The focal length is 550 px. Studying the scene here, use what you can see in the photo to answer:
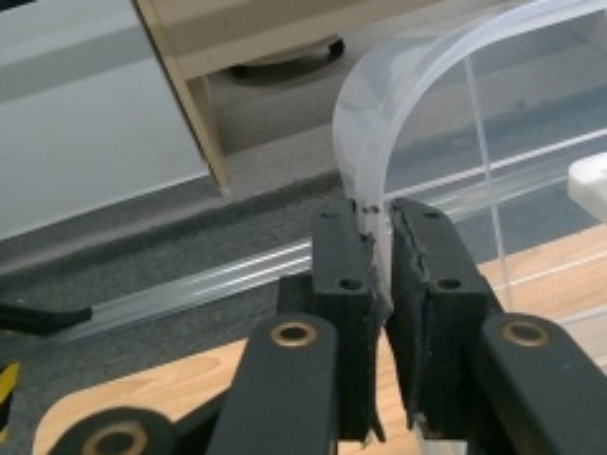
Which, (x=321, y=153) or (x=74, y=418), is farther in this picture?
(x=321, y=153)

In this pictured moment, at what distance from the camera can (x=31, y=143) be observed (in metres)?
1.250

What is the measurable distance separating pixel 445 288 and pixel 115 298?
1.300 m

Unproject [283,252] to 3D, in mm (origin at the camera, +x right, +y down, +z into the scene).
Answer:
(-46, 57, 1268)

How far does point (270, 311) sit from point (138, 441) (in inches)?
44.71

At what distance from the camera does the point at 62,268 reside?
1400 millimetres

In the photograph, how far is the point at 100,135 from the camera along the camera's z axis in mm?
1276

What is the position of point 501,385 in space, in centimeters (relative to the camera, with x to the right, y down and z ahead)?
(2.4, 1.9, 6.6)

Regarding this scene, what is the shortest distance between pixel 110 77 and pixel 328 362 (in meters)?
1.246

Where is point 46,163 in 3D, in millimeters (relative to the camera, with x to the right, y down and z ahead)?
(-596, -148, 1291)

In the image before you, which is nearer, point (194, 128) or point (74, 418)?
point (74, 418)

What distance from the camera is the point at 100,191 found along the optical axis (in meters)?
1.378

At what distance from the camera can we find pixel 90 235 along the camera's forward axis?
4.726ft

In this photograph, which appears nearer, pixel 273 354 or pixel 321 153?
pixel 273 354

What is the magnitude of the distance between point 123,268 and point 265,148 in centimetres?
50.5

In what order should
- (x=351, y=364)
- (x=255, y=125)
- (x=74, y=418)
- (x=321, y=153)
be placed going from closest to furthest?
(x=351, y=364) → (x=74, y=418) → (x=321, y=153) → (x=255, y=125)

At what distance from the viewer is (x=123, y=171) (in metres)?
1.353

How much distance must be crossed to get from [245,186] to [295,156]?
165mm

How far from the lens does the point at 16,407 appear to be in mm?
1135

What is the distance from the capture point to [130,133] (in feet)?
4.226

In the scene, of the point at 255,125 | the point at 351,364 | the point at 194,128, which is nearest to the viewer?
the point at 351,364

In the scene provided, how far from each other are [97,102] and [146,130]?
0.123m

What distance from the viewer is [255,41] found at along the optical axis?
48.91 inches
